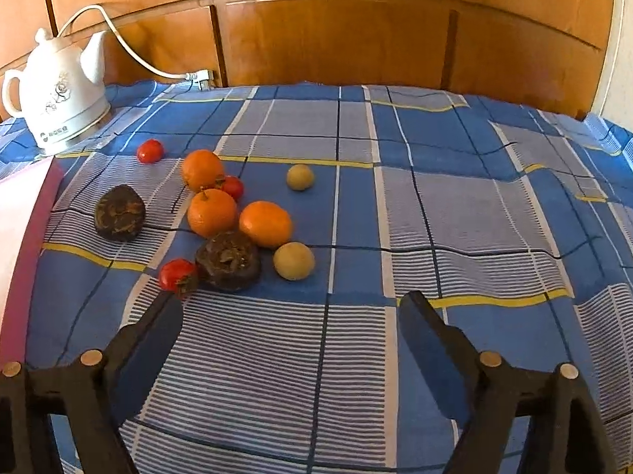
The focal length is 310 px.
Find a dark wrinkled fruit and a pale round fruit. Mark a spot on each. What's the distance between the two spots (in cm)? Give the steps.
Dark wrinkled fruit: at (227, 258), depth: about 19.9 cm
Pale round fruit: at (295, 261), depth: about 20.3 cm
Gap across the image: about 4.4 cm
Depth gap = 20.3 - 19.9 = 0.4 cm
Distance = sqrt(gap across the image^2 + depth gap^2) = sqrt(4.4^2 + 0.4^2) = 4.4 cm
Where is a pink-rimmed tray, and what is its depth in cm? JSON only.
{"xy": [36, 217], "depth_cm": 23.4}
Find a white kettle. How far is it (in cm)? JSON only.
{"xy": [59, 100], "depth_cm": 34.5}
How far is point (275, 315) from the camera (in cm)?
18.9
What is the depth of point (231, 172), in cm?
31.0
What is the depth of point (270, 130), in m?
0.37
